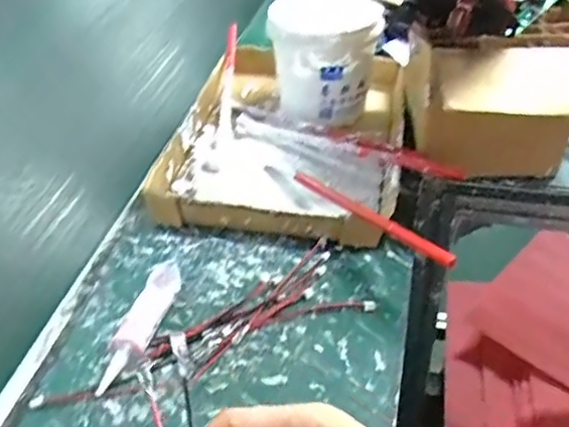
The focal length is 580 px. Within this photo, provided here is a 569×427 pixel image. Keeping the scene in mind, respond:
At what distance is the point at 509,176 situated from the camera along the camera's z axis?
586 millimetres

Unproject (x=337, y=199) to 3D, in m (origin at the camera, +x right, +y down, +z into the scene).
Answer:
(0.048, -0.012, 0.530)

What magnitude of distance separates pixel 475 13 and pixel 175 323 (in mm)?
353

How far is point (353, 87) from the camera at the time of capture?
0.658 m

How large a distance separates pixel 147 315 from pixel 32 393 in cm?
9.9

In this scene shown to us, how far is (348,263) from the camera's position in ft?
1.698

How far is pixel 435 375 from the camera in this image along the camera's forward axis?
119.2 centimetres

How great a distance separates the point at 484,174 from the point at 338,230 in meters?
0.174

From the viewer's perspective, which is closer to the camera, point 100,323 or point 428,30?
point 100,323

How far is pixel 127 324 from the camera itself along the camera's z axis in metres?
0.469

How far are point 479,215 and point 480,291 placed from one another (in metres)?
0.510

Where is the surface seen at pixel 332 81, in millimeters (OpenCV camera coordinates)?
(53, -145, 642)

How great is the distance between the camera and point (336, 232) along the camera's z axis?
1.734 ft

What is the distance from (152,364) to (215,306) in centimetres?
6.9

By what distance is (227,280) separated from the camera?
0.510 meters

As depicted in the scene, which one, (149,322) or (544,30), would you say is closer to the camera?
(149,322)

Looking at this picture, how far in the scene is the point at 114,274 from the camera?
1.711 ft

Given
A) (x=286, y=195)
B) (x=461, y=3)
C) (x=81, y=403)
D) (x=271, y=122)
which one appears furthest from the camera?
(x=271, y=122)

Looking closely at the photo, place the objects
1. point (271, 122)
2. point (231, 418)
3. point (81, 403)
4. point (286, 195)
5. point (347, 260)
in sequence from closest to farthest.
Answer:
point (231, 418), point (81, 403), point (347, 260), point (286, 195), point (271, 122)

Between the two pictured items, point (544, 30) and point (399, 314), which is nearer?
point (399, 314)

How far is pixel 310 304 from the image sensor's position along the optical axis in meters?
0.485

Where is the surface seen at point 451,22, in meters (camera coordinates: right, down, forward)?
(0.142, -0.162, 0.496)

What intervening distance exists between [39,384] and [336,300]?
0.787ft
